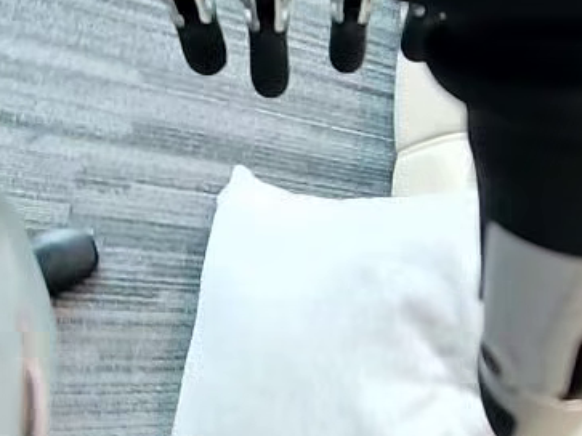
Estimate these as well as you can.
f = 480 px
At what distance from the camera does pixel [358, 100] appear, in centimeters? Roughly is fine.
72 centimeters, roughly.
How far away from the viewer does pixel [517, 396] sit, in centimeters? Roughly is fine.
Estimated at 9 centimeters.
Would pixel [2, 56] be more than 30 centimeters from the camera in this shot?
yes
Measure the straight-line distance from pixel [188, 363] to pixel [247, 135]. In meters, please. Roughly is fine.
That's roughly 0.29 meters.
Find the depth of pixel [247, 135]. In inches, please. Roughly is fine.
Approximately 25 inches.
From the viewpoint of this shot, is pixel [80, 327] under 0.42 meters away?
no
